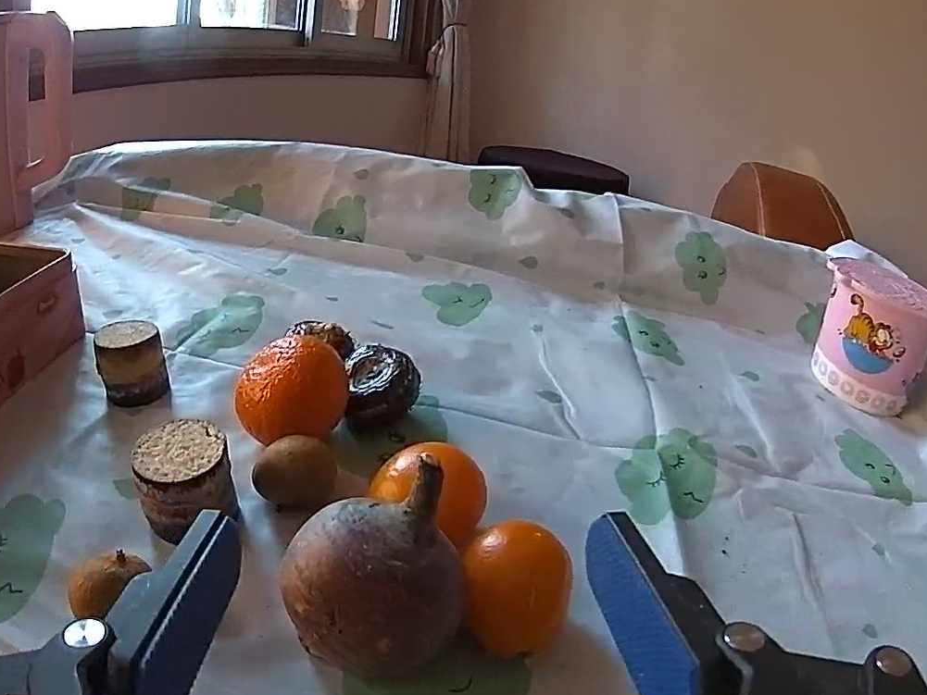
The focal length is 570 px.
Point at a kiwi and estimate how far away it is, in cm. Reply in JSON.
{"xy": [295, 469], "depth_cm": 18.5}
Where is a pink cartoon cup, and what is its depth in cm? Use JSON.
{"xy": [874, 338], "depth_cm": 27.7}
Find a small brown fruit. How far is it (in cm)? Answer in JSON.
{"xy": [104, 583], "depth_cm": 13.0}
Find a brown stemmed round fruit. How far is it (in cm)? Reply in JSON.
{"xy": [374, 588], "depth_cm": 12.4}
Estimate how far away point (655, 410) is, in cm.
26.4
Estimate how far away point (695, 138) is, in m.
2.046
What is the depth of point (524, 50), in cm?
223.7
